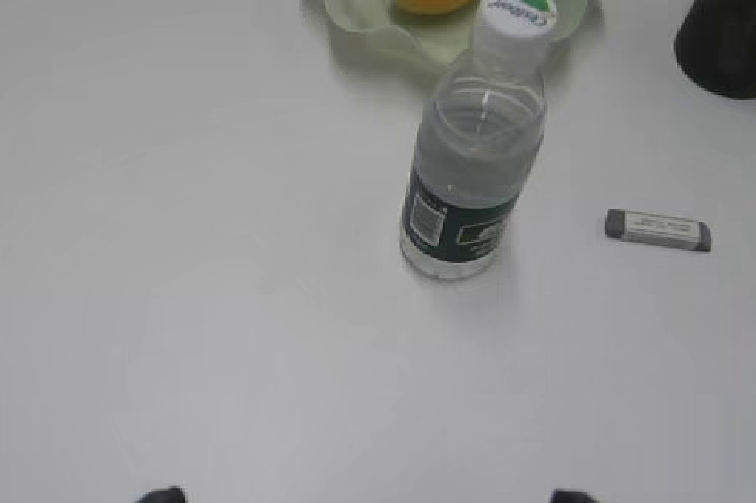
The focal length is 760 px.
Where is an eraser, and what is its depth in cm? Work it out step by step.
Position in the image: (650, 229)
Edges: (605, 222), (710, 238)
Size in the image = sqrt((710 - 605)^2 + (238 - 222)^2) = 106 px
True size ≈ 6.2 cm
Depth = focal length * true size / size in the image = 760 * 6.2 / 106 = 44.5 cm
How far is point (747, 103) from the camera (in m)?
0.507
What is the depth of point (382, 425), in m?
0.404
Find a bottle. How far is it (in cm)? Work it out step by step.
Position in the image: (479, 137)
Edges: (425, 112), (535, 156)
Size in the image = sqrt((535 - 425)^2 + (156 - 112)^2) = 118 px
True size ≈ 5.6 cm
Depth = focal length * true size / size in the image = 760 * 5.6 / 118 = 36.1 cm
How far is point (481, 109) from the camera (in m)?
0.333
